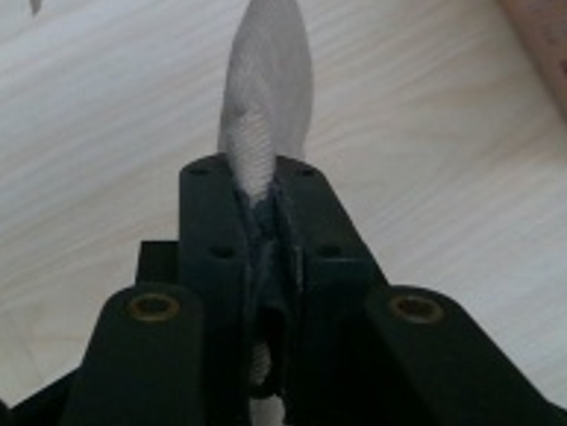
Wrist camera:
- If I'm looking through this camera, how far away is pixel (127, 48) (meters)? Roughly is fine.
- It's 0.27 m away.
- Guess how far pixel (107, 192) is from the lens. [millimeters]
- Approximately 272 mm.
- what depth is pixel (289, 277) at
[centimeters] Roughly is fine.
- Depth: 9 cm.
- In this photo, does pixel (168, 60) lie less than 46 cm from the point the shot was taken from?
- Yes
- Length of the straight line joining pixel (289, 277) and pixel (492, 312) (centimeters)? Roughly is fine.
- That's roughly 22 cm.
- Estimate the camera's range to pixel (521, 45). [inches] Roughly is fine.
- 11 in.
